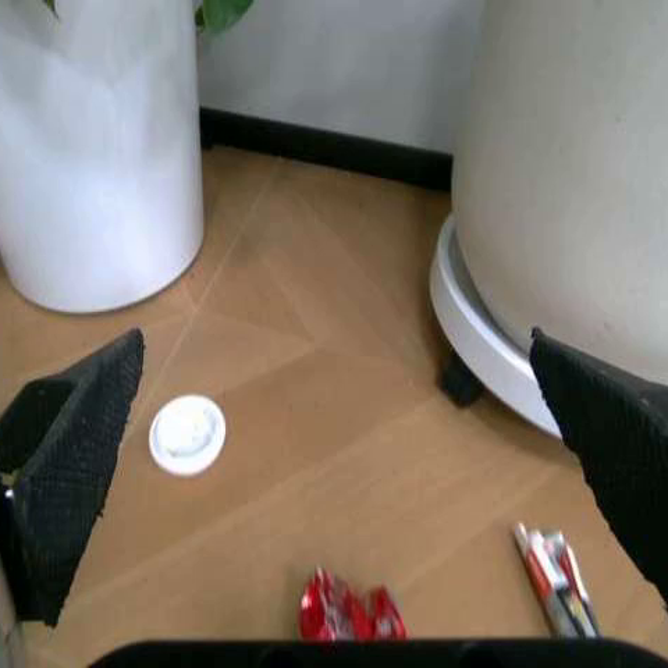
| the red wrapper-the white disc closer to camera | red wrapper |
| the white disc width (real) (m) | 0.094 |
